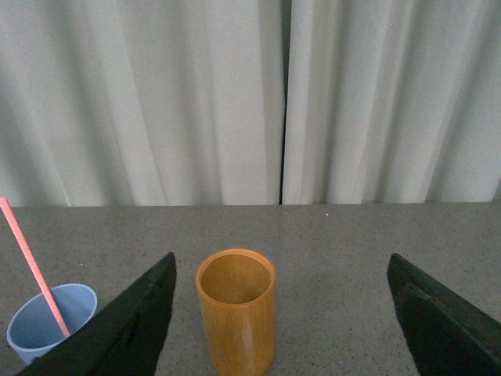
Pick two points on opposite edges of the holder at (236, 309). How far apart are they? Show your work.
Actual size ≈ 7.3 cm
Edge pixels: (201, 312), (275, 312)
Size in the image = 275 − 201 = 74 px
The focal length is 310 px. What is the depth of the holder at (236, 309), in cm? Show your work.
Depth = focal length × actual size ÷ size in the image = 310 × 7.3 ÷ 74 = 30.6 cm
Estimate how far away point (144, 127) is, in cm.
57.1
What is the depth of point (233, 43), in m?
0.50
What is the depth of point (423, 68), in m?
0.55
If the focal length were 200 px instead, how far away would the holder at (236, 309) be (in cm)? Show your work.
Depth = focal length × actual size ÷ size in the image = 200 × 7.3 ÷ 74 = 19.7 cm
